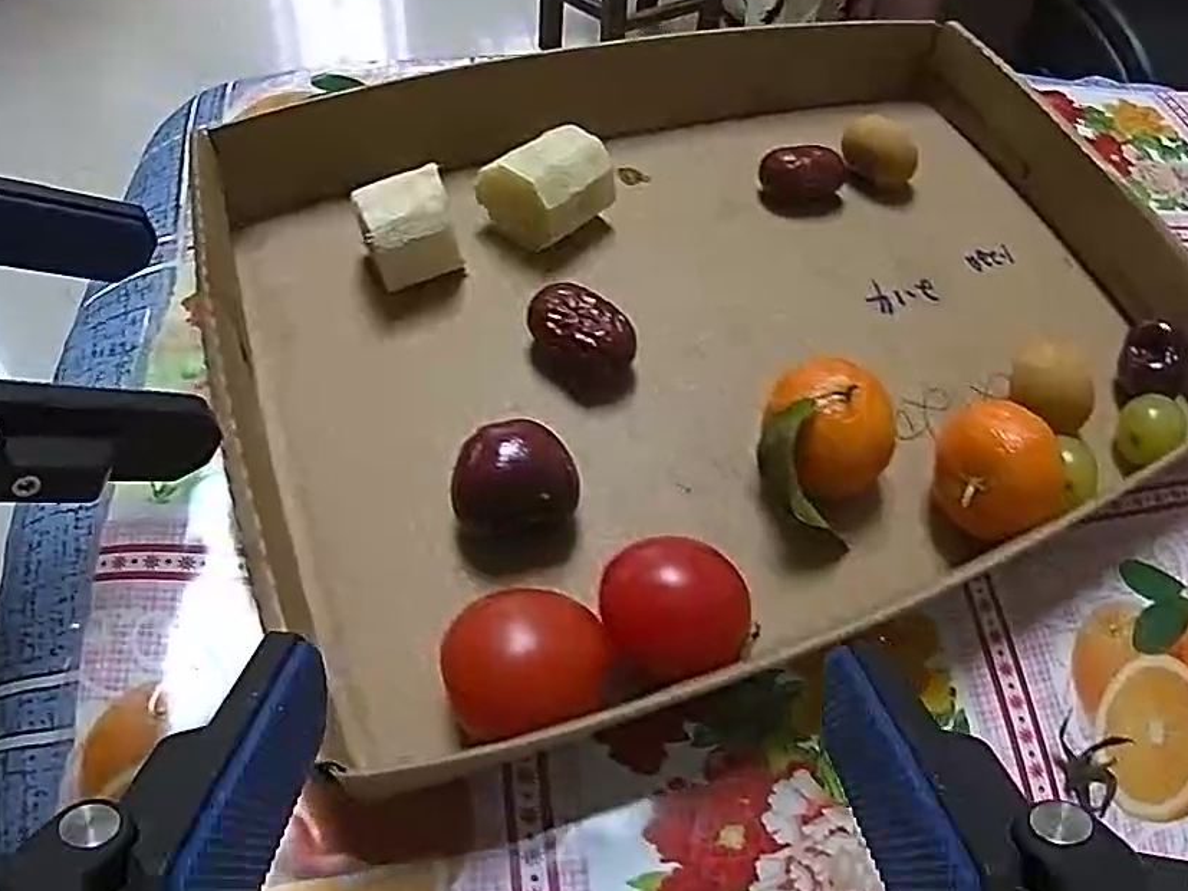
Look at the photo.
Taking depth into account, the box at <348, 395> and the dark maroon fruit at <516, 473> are 6.4 centimeters apart.
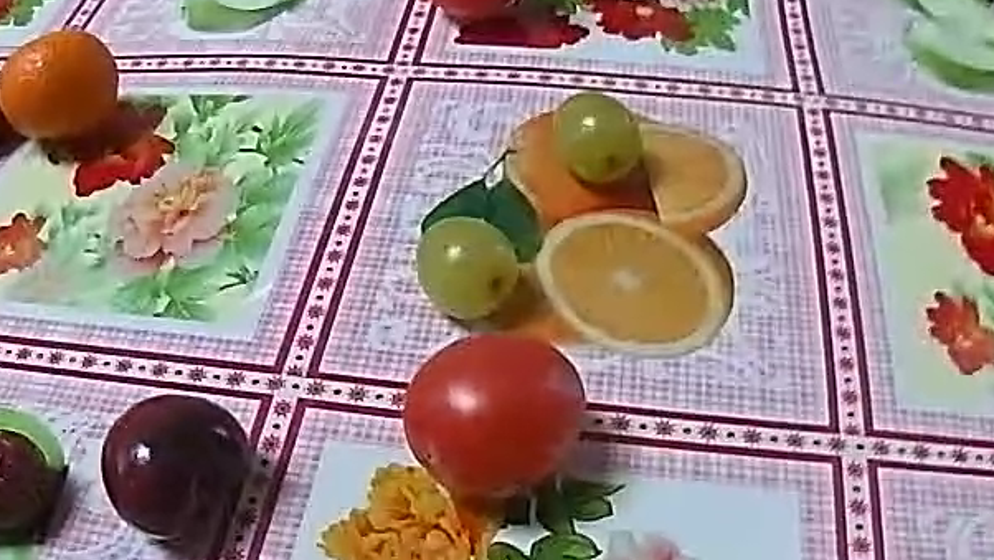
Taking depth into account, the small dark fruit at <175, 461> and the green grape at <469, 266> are 7.8 centimeters apart.
